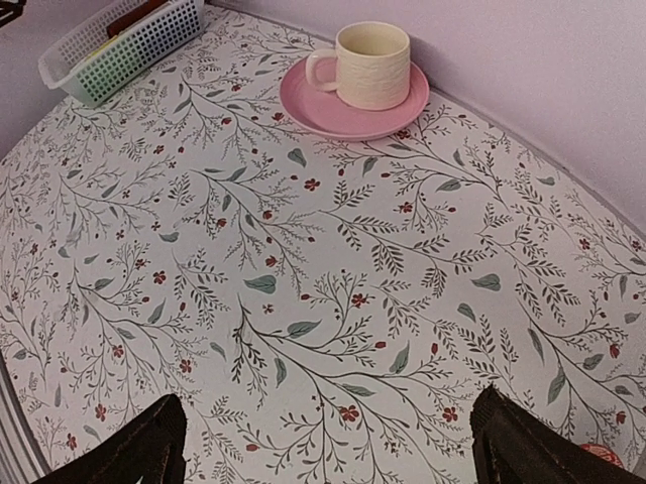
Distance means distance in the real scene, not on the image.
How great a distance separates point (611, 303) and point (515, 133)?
248 millimetres

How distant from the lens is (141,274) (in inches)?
13.88

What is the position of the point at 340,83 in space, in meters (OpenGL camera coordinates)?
(0.021, 0.200, -0.409)

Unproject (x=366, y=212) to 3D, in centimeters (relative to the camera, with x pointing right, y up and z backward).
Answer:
(4.5, 2.9, -36.1)

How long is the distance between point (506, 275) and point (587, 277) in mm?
108

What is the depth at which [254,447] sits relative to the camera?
0.27 m

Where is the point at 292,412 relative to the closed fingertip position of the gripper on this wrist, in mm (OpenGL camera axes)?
(-30, -102, -185)

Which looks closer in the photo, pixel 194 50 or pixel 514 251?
pixel 514 251

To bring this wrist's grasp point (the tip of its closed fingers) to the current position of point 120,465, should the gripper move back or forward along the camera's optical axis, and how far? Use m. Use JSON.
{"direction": "back", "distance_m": 0.036}

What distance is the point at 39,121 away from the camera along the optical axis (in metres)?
0.56

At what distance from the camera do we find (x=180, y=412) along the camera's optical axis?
0.09m

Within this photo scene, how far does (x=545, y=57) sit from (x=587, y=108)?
7.6cm

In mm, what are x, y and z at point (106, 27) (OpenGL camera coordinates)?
(-486, 473, -559)

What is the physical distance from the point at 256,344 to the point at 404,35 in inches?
15.34

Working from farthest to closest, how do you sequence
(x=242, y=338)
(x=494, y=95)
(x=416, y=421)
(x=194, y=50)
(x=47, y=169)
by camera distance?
1. (x=194, y=50)
2. (x=47, y=169)
3. (x=494, y=95)
4. (x=242, y=338)
5. (x=416, y=421)

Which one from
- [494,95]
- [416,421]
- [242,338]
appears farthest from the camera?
[494,95]

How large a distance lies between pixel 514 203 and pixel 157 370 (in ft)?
1.39

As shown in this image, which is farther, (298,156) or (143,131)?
(143,131)

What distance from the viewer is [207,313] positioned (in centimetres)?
32.7

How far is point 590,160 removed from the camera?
336mm

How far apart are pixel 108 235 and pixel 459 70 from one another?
510mm

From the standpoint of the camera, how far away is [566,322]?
0.29 meters

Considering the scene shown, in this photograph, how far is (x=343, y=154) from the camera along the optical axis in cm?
39.9

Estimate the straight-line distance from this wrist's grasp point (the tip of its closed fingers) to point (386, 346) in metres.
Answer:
0.22

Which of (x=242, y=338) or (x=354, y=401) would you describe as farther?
(x=242, y=338)

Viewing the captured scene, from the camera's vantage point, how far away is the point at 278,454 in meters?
0.26

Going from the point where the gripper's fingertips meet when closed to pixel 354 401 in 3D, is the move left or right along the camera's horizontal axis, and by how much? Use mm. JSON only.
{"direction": "right", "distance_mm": 25}
